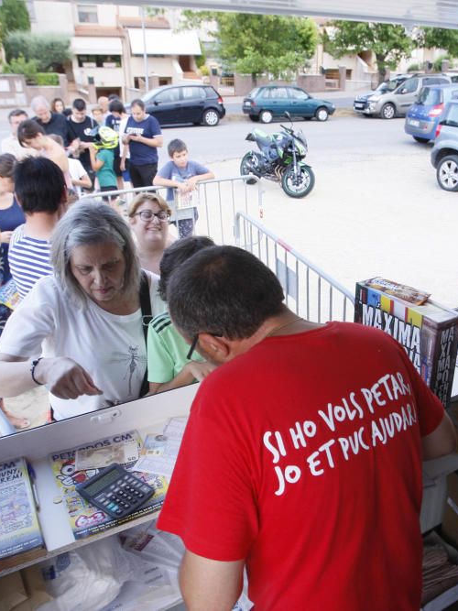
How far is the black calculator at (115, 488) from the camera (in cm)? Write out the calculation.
Edge pixels: (76, 487), (154, 493)
Real size ≈ 22.0 cm
Size in pixels = √((154 − 76)² + (493 − 487)²) = 78 px
Focal length ≈ 560 px
Distance = focal length × real size / size in pixels = 560 × 22.0 / 78 = 157.9 cm
